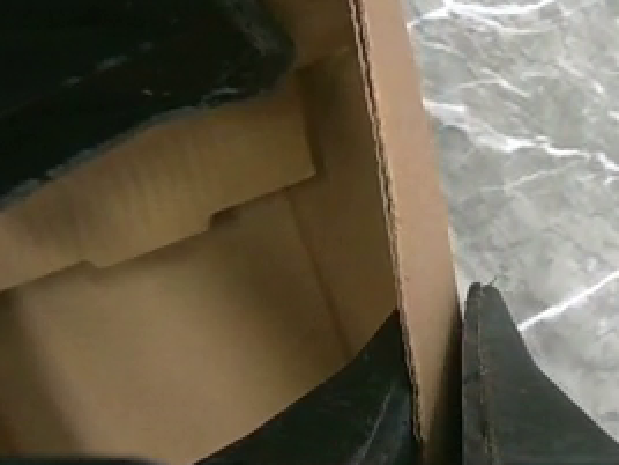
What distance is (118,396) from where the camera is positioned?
27.0 centimetres

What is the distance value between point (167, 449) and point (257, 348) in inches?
1.50

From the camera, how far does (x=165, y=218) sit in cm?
25.6

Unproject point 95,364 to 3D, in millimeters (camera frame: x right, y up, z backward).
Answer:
(-57, -36, -267)

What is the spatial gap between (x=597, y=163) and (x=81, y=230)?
16.9 cm

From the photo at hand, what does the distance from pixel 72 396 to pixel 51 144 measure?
0.439 feet

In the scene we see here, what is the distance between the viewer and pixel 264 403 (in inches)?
11.06

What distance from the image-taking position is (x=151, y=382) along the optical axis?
0.891 ft

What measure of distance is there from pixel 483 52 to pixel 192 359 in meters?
0.131

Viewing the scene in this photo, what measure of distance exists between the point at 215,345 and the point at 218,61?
0.129m

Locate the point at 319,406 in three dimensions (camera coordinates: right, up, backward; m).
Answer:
(0.001, -0.018, -0.095)

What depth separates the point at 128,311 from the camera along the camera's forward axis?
0.266m

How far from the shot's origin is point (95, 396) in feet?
0.882

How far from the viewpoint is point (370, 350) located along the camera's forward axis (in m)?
0.113

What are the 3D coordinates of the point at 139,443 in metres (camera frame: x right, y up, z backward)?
(-0.047, -0.059, -0.274)

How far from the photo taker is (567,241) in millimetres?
304

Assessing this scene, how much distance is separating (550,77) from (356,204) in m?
0.089

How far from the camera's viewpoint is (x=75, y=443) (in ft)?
0.879
